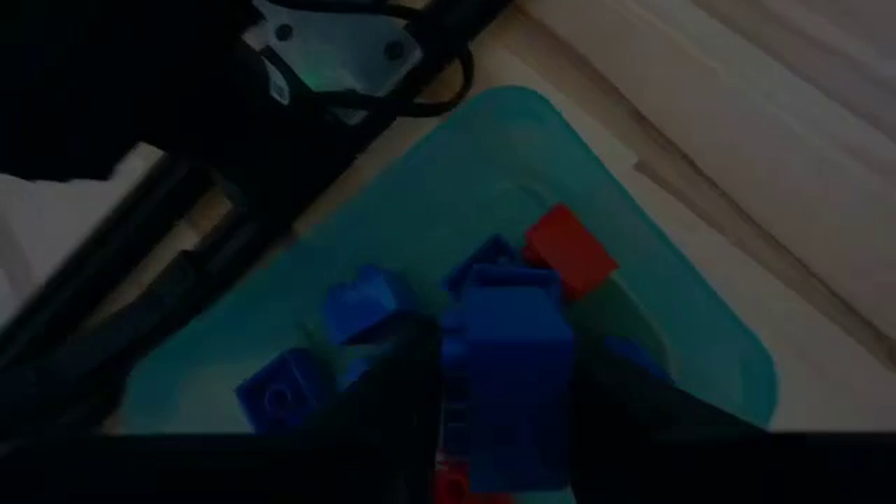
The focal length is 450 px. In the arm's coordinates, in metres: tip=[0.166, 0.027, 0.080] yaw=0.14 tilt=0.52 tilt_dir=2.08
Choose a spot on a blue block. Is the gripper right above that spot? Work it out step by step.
Blue block: at (511, 343)
Going straight down, the gripper lands at: (492, 334)
Gap right in the picture ≈ 0.006 m
Gap up in the picture ≈ -0.001 m
Picture right, in the arm's axes = (cos(yaw), sin(yaw)) = (cos(0.14), sin(0.14)) = (0.990, 0.140)
Picture up, in the arm's axes = (-sin(yaw), cos(yaw)) = (-0.140, 0.990)
Move = gap right × picture right + gap up × picture up = 0.006 × (0.990, 0.140) + (-0.001) × (-0.140, 0.990) = (0.006, 0.000) m
Target = tip + move = (0.166, 0.027) + (0.006, 0.000) = (0.172, 0.027) m
Length of the move = √(0.006² + 0.000²) = 0.006 m
Lined up (within 0.02 m)? 0.006 < 0.02, so yes
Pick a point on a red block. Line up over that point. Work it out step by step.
Red block: at (570, 251)
Going straight down, the gripper lands at: (492, 334)
Gap right in the picture ≈ 0.021 m
Gap up in the picture ≈ 0.027 m
Picture right, in the arm's axes = (cos(yaw), sin(yaw)) = (cos(0.14), sin(0.14)) = (0.990, 0.140)
Picture up, in the arm's axes = (-sin(yaw), cos(yaw)) = (-0.140, 0.990)
Move = gap right × picture right + gap up × picture up = 0.021 × (0.990, 0.140) + 0.027 × (-0.140, 0.990) = (0.017, 0.030) m
Target = tip + move = (0.166, 0.027) + (0.017, 0.030) = (0.183, 0.057) m
Length of the move = √(0.017² + 0.030²) = 0.034 m
Already lined up (within 0.02 m)? 0.034 ≥ 0.02, so no
